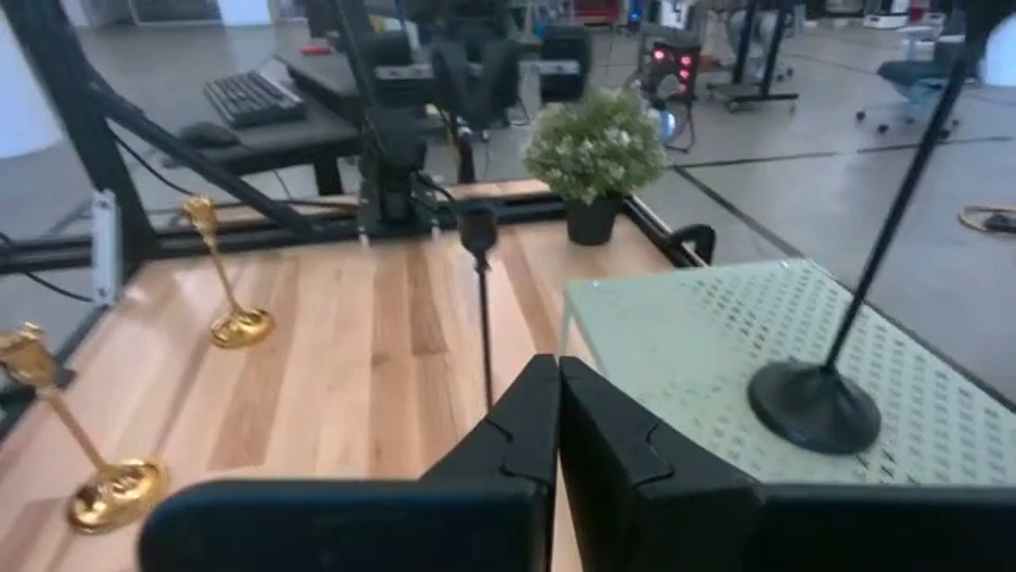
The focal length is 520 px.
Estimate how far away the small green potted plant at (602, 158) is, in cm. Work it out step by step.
Actual span: about 15.0 cm
Endpoints: (552, 190), (655, 127)
Span in pixels = sqrt((655 - 552)^2 + (190 - 127)^2) = 121 px
Distance from the camera = focal length * actual span / span in pixels = 520 * 15.0 / 121 = 64.5 cm
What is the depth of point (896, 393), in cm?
30.3
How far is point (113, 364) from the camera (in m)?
0.533
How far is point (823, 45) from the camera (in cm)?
515.2
